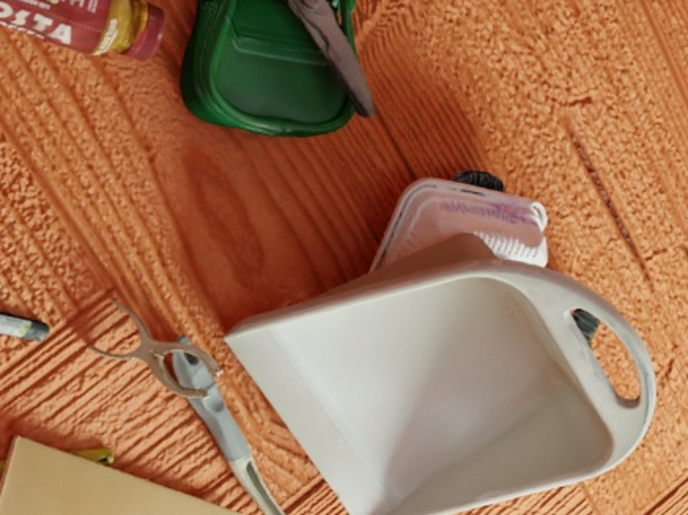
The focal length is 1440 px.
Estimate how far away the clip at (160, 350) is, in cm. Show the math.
Endpoints: (89, 344), (193, 398)
Real span ≈ 8.8 cm
Apparent span = √((193 - 89)² + (398 - 344)²) = 117 px
Depth = focal length · real span / apparent span = 1440 · 8.8 / 117 = 108.3 cm
